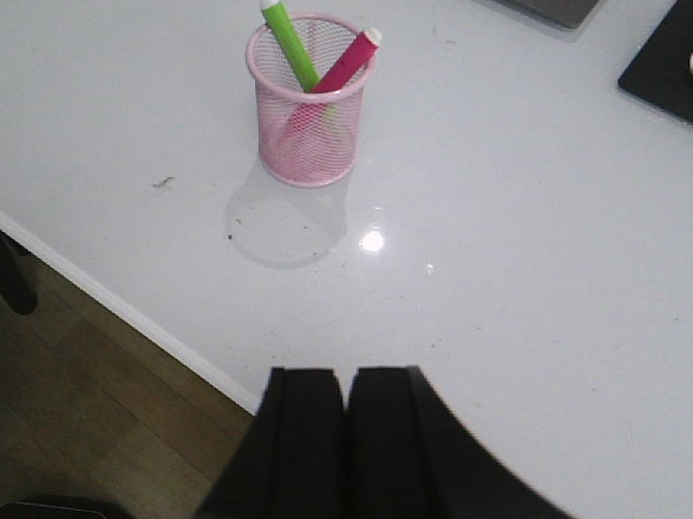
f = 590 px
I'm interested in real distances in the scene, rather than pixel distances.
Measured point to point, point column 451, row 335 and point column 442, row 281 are 4 cm apart.
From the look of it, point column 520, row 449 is 38 cm from the camera.
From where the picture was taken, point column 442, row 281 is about 44 cm away.
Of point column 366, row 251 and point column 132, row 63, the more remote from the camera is point column 132, row 63.
